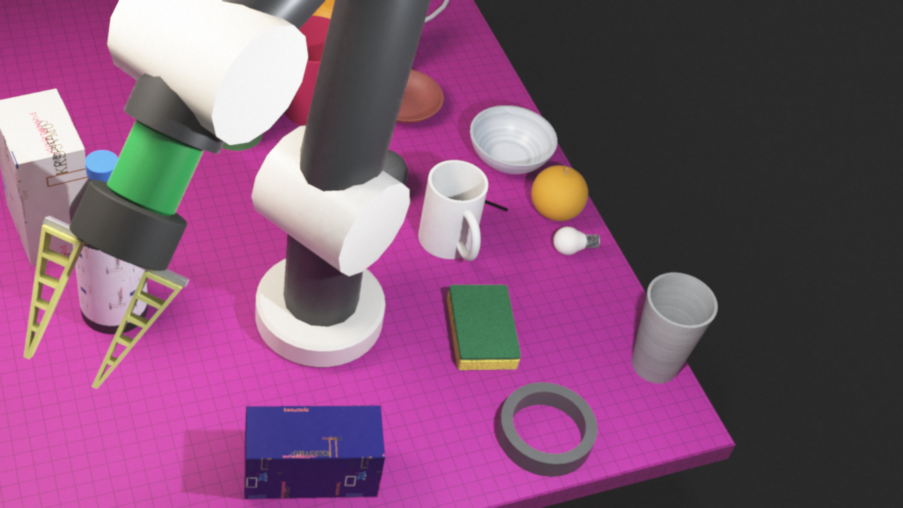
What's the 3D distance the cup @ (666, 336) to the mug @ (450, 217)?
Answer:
0.27 metres
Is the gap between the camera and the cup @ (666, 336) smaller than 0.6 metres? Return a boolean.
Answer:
false
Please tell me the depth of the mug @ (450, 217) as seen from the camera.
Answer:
1.40 metres
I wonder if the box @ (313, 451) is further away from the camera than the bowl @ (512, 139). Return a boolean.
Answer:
false
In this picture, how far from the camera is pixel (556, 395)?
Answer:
1.31 metres
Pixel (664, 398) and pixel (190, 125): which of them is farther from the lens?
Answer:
pixel (664, 398)
